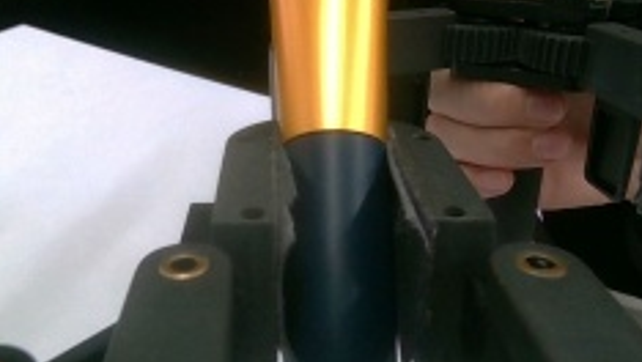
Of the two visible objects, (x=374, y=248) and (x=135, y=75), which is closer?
(x=374, y=248)

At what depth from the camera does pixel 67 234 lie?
311mm

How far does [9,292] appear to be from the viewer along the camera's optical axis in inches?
10.48

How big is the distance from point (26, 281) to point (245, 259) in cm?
24.6

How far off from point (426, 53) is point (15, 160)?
27.5cm

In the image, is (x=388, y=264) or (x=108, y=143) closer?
(x=388, y=264)

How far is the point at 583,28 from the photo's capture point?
191 millimetres

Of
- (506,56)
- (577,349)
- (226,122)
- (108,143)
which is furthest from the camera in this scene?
(226,122)

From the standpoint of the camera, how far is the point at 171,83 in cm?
51.6

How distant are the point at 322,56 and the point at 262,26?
824mm

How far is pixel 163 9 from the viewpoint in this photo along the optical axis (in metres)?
0.935

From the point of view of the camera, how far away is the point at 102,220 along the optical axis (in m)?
0.327

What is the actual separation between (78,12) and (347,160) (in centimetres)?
108.2

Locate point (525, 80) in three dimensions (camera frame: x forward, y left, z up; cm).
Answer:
(20.0, -6.7, 3.3)

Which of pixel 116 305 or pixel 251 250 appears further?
pixel 116 305

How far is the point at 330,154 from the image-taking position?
0.081 m

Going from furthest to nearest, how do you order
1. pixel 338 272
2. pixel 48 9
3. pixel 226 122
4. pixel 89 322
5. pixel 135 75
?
pixel 48 9 → pixel 135 75 → pixel 226 122 → pixel 89 322 → pixel 338 272

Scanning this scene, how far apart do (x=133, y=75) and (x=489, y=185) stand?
0.380 meters

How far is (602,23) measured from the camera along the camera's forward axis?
0.608ft

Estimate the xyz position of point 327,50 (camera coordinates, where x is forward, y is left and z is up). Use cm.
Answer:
(8.4, -0.1, 1.9)

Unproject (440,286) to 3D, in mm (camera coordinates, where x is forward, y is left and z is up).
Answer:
(71, -14, -12)

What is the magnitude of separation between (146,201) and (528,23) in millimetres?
243

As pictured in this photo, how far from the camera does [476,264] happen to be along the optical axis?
7.0cm
